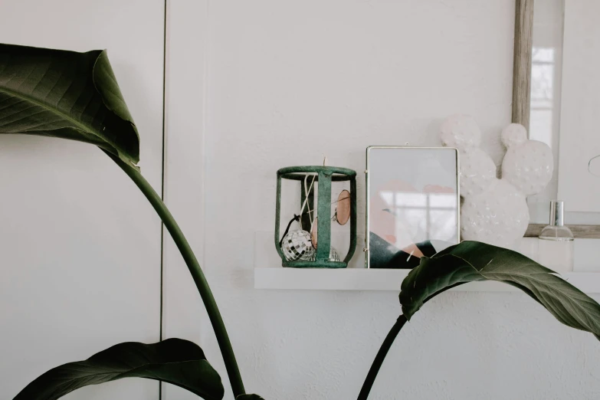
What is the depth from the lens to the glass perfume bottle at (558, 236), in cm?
94.3
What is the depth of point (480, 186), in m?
0.952
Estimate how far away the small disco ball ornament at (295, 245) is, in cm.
88.6
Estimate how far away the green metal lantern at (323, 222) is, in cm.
88.8
